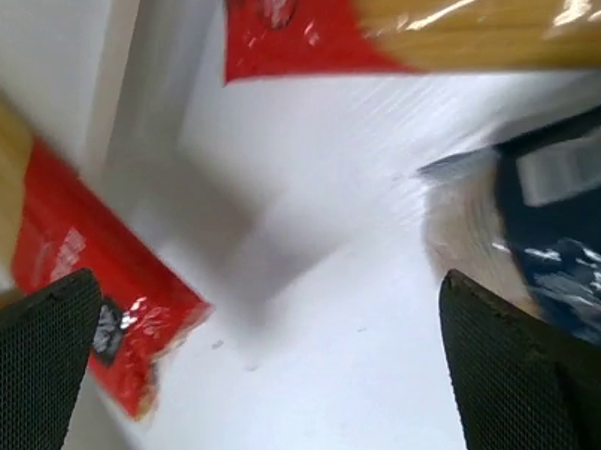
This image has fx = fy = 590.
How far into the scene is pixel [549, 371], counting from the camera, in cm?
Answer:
8.6
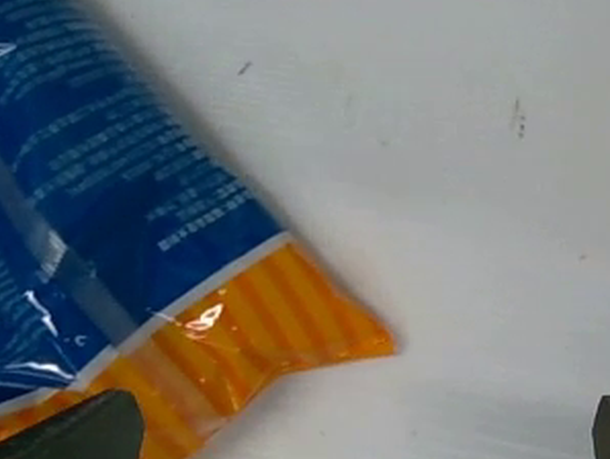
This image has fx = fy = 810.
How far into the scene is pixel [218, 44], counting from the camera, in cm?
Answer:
35.3
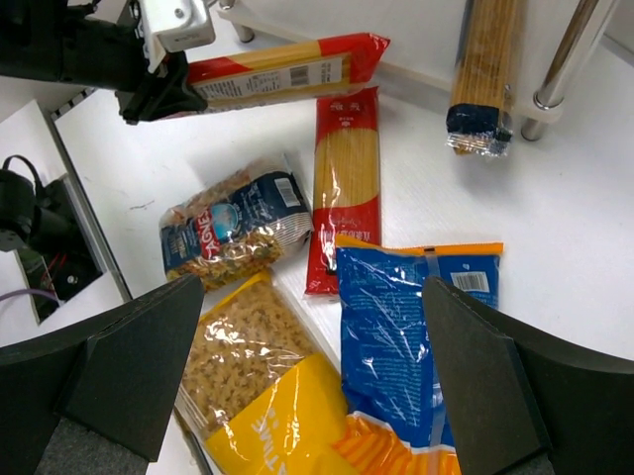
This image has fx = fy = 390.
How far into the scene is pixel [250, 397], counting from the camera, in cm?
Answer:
40.6
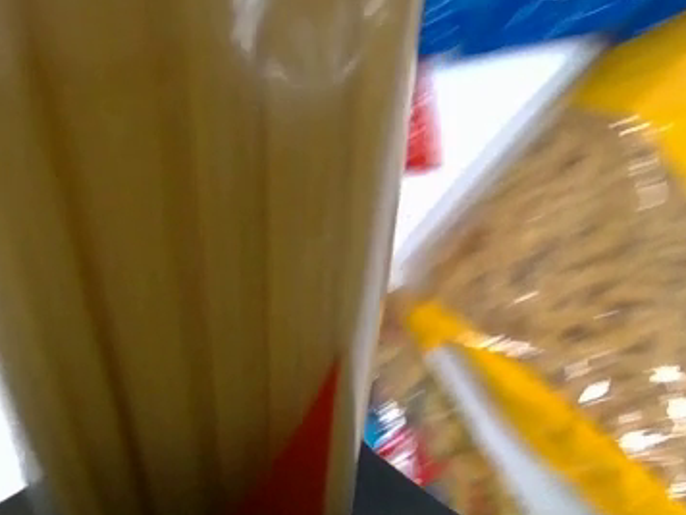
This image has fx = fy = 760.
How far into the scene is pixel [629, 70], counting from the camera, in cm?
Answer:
34.1
